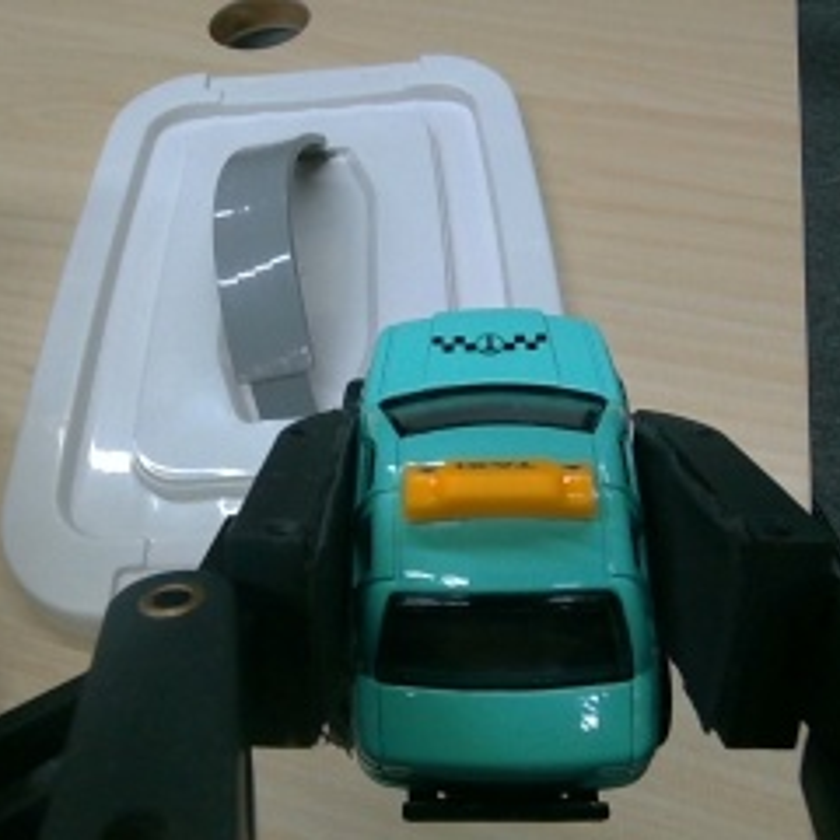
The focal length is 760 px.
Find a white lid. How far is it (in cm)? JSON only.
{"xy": [418, 218], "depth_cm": 27.6}
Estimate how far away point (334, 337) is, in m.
0.247
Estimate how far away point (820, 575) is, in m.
0.068
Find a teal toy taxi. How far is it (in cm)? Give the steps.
Pixel: (509, 684)
Opposite edges: (360, 556), (643, 553)
Size in the image = sqrt((643 - 360)^2 + (556 - 553)^2) = 283 px
True size: about 3.2 cm
Depth = focal length * true size / size in the image = 760 * 3.2 / 283 = 8.6 cm
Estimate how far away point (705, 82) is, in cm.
32.5
